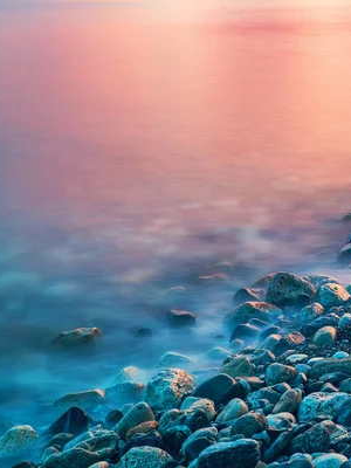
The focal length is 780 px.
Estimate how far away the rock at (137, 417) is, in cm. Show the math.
Opposite edges: (114, 430), (151, 408)
Actual span ≈ 22.1 cm
Span in pixels = √((151 − 114)² + (430 − 408)²) = 43 px
Distance from the camera = focal length × actual span / span in pixels = 780 × 22.1 / 43 = 400.9 cm
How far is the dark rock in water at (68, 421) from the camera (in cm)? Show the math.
Opposite edges: (50, 435), (80, 407)
Actual span ≈ 22.0 cm
Span in pixels = √((80 − 50)² + (435 − 407)²) = 41 px
Distance from the camera = focal length × actual span / span in pixels = 780 × 22.0 / 41 = 418.5 cm
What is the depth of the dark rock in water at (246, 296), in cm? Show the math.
Opposite edges: (232, 301), (261, 295)
Actual span ≈ 22.7 cm
Span in pixels = √((261 − 232)² + (301 − 295)²) = 30 px
Distance from the camera = focal length × actual span / span in pixels = 780 × 22.7 / 30 = 590.2 cm
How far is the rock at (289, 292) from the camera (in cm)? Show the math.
Opposite edges: (266, 290), (315, 290)
Actual span ≈ 35.6 cm
Span in pixels = 315 − 266 = 49 px
Distance from the camera = focal length × actual span / span in pixels = 780 × 35.6 / 49 = 566.7 cm
